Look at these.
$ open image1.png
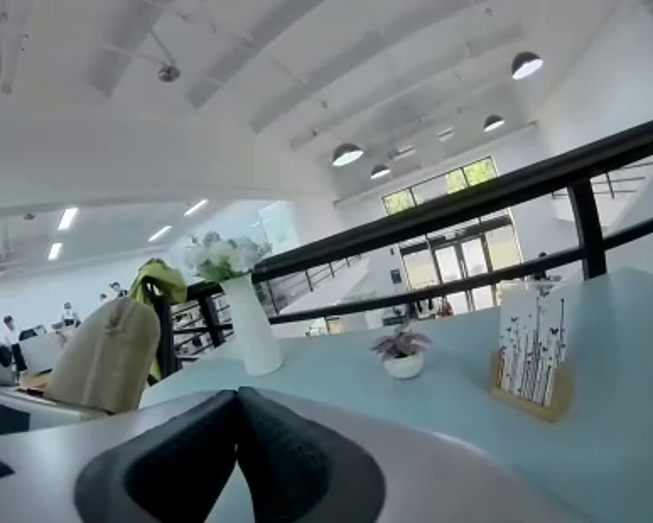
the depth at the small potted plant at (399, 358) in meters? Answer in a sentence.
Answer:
The small potted plant at (399, 358) lies at roughly 0.41 m from the camera.
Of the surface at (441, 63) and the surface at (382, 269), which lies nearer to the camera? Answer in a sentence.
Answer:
Between the surface at (441, 63) and the surface at (382, 269), the lens is nearest to the surface at (441, 63).
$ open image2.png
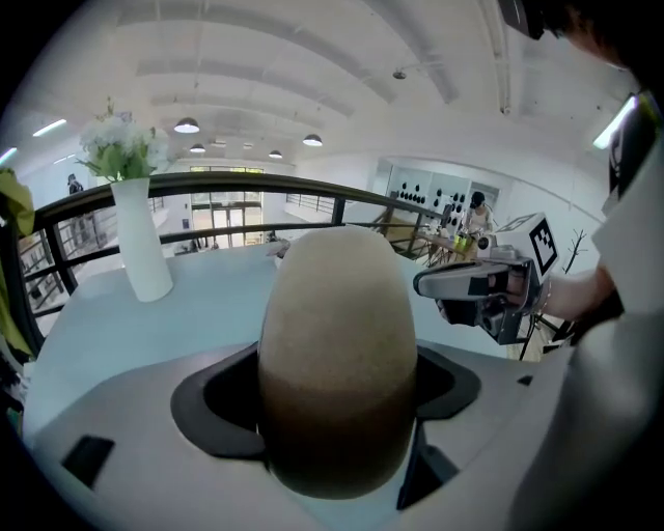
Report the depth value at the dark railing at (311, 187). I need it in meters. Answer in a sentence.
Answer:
The dark railing at (311, 187) lies at roughly 0.70 m from the camera.
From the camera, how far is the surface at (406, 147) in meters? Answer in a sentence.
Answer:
From the lens, the surface at (406, 147) is about 3.03 m away.
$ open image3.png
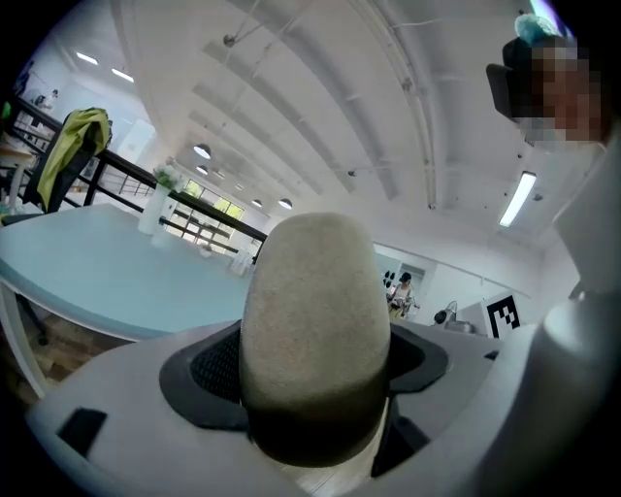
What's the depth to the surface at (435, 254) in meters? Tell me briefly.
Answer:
The scene depth at the surface at (435, 254) is 2.71 m.
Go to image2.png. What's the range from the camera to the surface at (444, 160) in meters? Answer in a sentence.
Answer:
Along the camera's viewing axis, the surface at (444, 160) is 2.53 m out.
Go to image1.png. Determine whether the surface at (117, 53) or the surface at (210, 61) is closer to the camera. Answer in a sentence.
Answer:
The nearer to the camera, of the surface at (117, 53) and the surface at (210, 61), is the surface at (117, 53).
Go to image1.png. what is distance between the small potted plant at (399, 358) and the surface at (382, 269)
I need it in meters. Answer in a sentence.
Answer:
The estimated distance from the surface at (382, 269) to the small potted plant at (399, 358) is 7.17 m.
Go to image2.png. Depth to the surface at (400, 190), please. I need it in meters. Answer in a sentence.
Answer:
The camera sees the surface at (400, 190) at a depth of 5.01 m.
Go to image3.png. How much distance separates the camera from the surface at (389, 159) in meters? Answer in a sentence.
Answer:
From the lens, the surface at (389, 159) is about 2.72 m away.
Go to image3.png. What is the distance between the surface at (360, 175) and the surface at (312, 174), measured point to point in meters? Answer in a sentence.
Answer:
The straight-line distance between the surface at (360, 175) and the surface at (312, 174) is 1.73 m.
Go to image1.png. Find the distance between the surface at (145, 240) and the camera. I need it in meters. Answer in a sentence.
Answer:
The z-distance from the camera to the surface at (145, 240) is 4.67 m.
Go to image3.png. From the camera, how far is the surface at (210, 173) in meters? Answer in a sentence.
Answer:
The distance from the camera to the surface at (210, 173) comes out to 5.32 m.
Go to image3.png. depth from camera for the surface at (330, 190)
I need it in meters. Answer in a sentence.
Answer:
The surface at (330, 190) lies at roughly 5.32 m from the camera.
